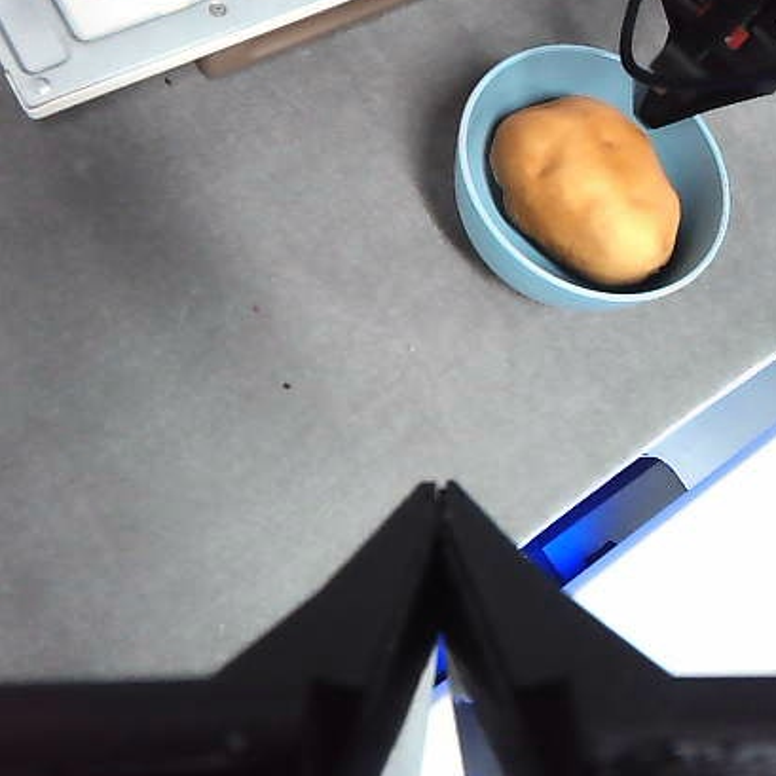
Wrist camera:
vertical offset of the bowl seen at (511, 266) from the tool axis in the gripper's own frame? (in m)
Down: 0.030 m
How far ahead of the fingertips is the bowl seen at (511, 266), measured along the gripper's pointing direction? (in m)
0.252 m
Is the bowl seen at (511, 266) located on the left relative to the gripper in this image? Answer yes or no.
No
